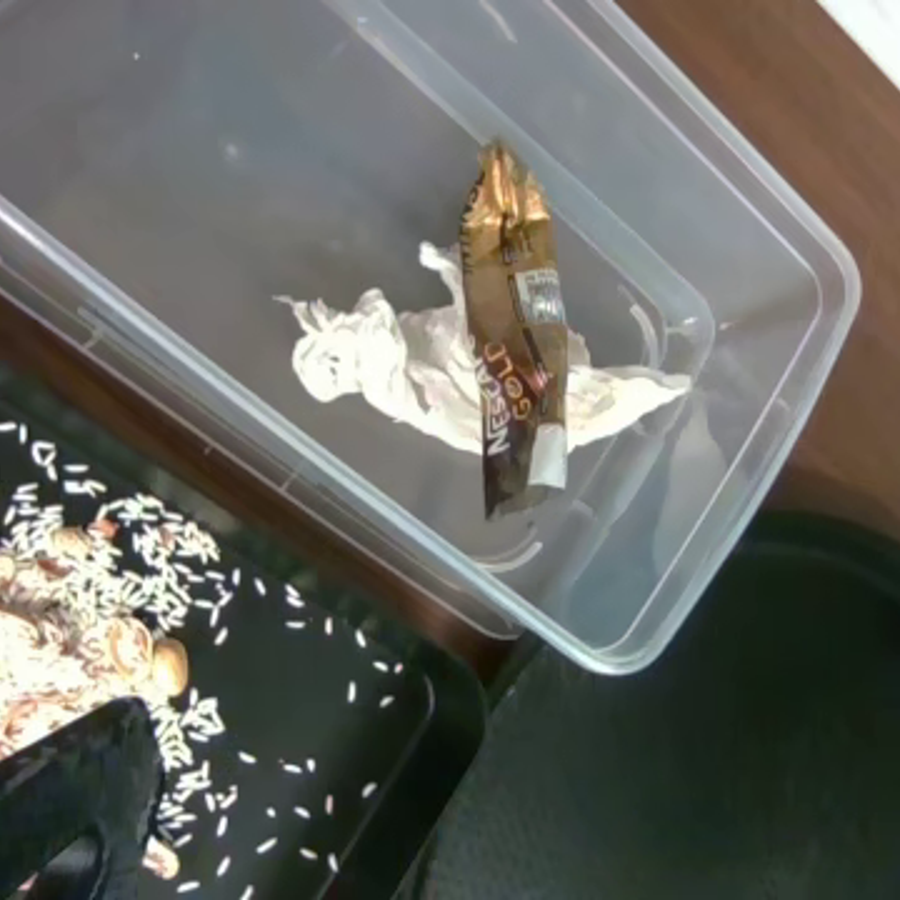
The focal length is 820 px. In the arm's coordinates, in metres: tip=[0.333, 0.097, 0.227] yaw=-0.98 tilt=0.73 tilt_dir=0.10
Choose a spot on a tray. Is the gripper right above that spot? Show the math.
Tray: pixel (343, 696)
Where the gripper would land: (316, 636)
Gap right in the picture ~ 0.012 m
Gap up in the picture ~ -0.022 m
Picture right, in the arm's axes = (cos(yaw), sin(yaw)) = (cos(-0.98), sin(-0.98)) = (0.557, -0.830)
Picture up, in the arm's axes = (-sin(yaw), cos(yaw)) = (0.830, 0.557)
Move = gap right * picture right + gap up * picture up = 0.012 * (0.557, -0.830) + (-0.022) * (0.830, 0.557) = (-0.012, -0.022) m
Goal = tip + move = (0.333, 0.097) + (-0.012, -0.022) = (0.321, 0.075) m
Distance to move = sqrt((-0.012)**2 + (-0.022)**2) = 0.025 m
Lined up (within 0.02 m)? 0.025 >= 0.02, so no
